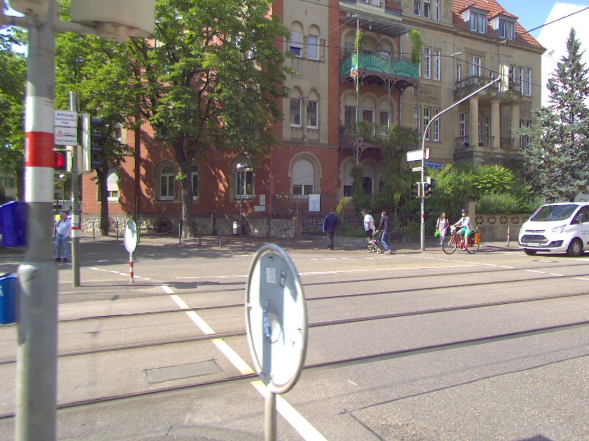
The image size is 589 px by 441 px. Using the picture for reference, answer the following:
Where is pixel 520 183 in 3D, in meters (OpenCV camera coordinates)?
(14.48, -2.31, 28.25)

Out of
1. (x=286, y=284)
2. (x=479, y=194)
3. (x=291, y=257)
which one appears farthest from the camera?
(x=479, y=194)

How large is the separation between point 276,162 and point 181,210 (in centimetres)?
583

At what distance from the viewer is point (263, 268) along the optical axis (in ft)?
37.4

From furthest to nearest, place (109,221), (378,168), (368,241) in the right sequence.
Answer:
(109,221)
(378,168)
(368,241)

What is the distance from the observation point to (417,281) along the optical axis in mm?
9009

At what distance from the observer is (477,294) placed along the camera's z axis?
25.1 ft

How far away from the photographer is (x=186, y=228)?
78.8 ft

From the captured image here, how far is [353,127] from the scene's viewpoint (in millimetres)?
25253

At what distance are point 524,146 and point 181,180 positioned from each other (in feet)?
70.4

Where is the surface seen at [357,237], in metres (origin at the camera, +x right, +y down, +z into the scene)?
(2.95, 0.79, 20.79)

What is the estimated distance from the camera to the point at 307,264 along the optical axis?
1230 cm

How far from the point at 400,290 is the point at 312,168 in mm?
18398

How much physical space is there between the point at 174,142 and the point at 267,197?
5.78m

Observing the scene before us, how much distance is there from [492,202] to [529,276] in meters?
15.5

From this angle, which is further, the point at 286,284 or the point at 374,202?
the point at 374,202

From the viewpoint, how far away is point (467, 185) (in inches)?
933

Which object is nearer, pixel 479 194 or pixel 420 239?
pixel 420 239

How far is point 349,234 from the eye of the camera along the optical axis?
69.2 feet

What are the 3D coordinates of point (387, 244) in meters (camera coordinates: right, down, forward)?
(3.71, 0.91, 17.60)

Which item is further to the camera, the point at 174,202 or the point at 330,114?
the point at 174,202

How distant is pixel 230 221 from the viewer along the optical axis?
86.0 feet

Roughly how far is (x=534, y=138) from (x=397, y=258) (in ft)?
65.4
